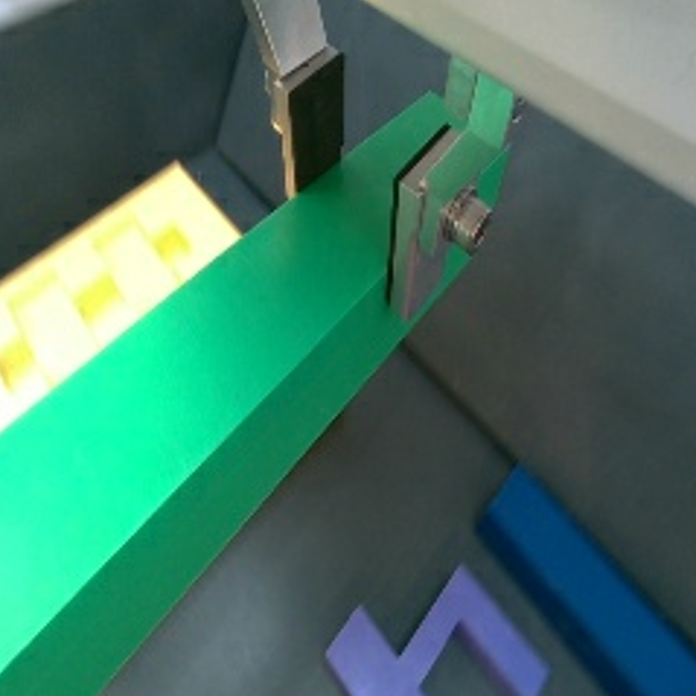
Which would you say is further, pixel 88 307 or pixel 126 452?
pixel 88 307

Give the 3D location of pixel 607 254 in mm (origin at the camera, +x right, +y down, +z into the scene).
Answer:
(185, -50, 326)

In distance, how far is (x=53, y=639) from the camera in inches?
3.68

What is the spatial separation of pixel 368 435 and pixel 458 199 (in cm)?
26.9

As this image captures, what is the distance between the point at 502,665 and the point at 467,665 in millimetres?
33

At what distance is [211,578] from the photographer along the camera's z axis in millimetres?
321

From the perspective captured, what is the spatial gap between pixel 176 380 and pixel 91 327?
272 millimetres

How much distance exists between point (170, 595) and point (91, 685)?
0.023 m

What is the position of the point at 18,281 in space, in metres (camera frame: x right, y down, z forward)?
(-0.269, -0.041, 0.360)

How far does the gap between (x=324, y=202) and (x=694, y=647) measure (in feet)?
1.143

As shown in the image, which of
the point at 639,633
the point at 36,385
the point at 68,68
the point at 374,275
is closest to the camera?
the point at 374,275

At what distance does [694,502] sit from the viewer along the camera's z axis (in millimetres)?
310

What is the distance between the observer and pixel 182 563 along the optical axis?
0.398 ft

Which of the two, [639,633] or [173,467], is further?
[639,633]

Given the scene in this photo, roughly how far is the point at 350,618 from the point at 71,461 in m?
0.220

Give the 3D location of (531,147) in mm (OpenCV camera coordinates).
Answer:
(140, -115, 347)

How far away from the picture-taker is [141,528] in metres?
0.101

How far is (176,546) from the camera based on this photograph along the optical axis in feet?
0.379

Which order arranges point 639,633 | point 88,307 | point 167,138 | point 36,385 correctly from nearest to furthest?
point 639,633 → point 36,385 → point 88,307 → point 167,138

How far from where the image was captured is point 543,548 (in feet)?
1.008

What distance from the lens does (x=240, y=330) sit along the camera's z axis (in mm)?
130

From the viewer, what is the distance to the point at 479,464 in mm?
373

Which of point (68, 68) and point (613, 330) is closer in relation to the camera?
point (613, 330)
